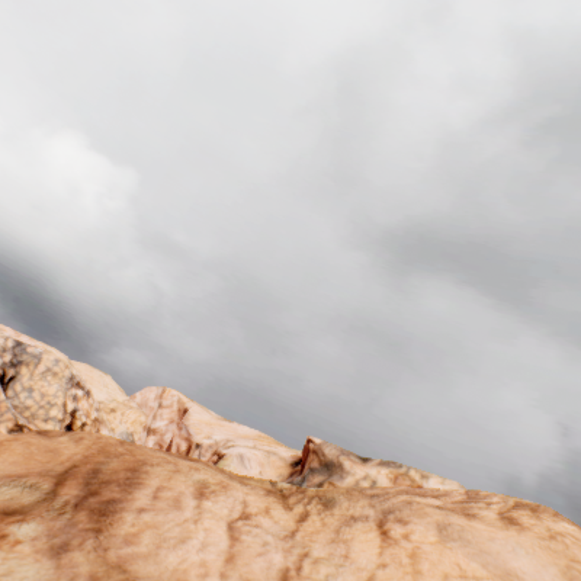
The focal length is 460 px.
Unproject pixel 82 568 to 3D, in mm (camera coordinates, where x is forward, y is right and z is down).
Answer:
(3889, -1841, 2457)

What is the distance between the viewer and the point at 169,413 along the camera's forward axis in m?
50.0

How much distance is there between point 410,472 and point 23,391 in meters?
29.3

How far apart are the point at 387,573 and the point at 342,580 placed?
623 millimetres

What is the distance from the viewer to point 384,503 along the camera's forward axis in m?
8.10

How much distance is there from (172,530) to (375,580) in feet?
8.22

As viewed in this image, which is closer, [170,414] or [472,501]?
[472,501]

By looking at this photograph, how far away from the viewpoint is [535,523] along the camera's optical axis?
7.75 meters

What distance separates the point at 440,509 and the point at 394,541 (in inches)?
65.8

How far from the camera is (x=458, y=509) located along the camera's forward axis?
809cm

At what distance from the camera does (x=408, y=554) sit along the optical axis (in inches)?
239

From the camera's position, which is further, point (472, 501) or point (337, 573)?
point (472, 501)

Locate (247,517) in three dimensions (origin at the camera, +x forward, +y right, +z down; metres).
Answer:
(6.19, -0.60, 3.11)

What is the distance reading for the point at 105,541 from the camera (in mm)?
4434

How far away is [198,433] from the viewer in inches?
1723

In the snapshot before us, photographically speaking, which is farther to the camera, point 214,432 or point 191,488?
point 214,432

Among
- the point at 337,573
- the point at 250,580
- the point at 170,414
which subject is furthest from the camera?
the point at 170,414

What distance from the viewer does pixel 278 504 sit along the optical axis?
7930 millimetres

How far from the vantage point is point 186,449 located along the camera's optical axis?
42536mm

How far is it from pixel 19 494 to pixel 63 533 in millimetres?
1220

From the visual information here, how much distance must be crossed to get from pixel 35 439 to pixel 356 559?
4723 millimetres

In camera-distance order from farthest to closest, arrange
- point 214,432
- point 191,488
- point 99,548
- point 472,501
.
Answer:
point 214,432, point 472,501, point 191,488, point 99,548

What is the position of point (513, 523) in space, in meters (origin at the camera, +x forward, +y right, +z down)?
(7.67, 3.56, 3.79)
